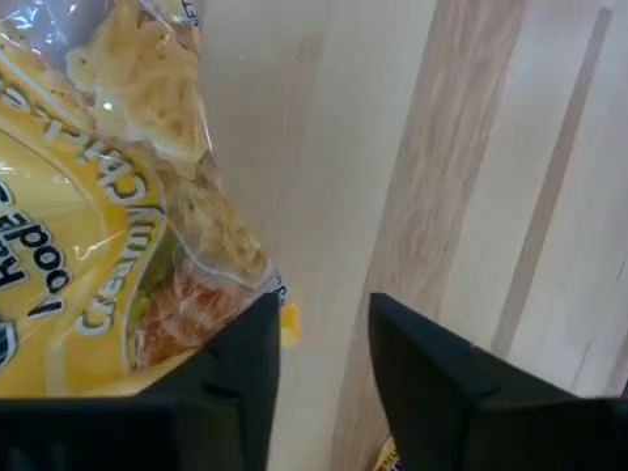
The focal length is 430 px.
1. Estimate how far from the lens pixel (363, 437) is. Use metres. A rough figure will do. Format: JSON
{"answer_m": 0.21}
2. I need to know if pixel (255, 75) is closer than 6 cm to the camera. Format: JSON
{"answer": false}
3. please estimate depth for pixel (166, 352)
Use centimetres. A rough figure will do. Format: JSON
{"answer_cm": 12}
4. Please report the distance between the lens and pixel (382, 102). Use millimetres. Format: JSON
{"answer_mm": 170}
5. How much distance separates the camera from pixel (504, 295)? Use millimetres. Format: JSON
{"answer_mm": 228}
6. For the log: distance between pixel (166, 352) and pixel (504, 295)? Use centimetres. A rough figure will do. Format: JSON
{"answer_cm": 18}
